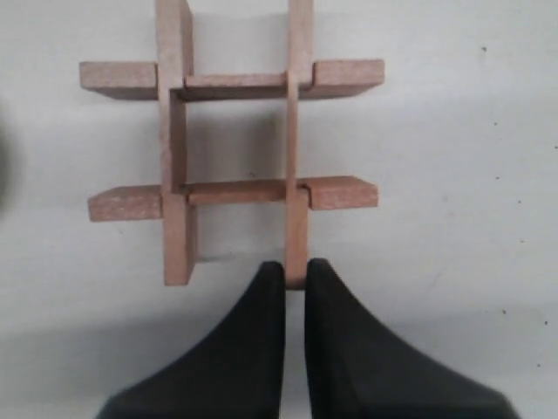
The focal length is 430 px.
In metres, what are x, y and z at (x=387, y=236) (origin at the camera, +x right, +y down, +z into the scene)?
(0.036, 0.015, 0.143)

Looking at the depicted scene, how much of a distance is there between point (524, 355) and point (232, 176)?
12.0 centimetres

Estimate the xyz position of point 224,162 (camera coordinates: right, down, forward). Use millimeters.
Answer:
(-17, -9, 136)

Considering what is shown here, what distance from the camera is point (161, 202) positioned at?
4.19 inches

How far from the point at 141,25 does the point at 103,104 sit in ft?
0.09

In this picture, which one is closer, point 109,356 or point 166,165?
point 166,165

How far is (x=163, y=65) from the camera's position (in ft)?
0.34

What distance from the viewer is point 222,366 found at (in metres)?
0.07

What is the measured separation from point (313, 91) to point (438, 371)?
7.8 centimetres

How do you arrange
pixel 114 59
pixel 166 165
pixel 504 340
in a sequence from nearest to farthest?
pixel 166 165 → pixel 114 59 → pixel 504 340

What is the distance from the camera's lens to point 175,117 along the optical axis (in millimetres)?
113

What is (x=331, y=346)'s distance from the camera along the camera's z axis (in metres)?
0.07

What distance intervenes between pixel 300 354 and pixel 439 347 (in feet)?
0.16

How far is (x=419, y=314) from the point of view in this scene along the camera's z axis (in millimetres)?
148

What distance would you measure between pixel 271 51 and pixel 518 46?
0.08m

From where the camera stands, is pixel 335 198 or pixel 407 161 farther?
pixel 407 161

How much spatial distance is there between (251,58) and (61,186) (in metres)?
0.07

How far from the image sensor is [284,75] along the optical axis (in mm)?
106

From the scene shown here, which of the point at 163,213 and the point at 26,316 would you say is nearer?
the point at 163,213

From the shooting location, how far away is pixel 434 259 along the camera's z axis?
0.15 metres

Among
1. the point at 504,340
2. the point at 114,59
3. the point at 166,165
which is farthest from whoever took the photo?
the point at 504,340

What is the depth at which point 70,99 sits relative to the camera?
0.13m

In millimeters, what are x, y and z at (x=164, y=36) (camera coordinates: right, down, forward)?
(-27, -37, 102)
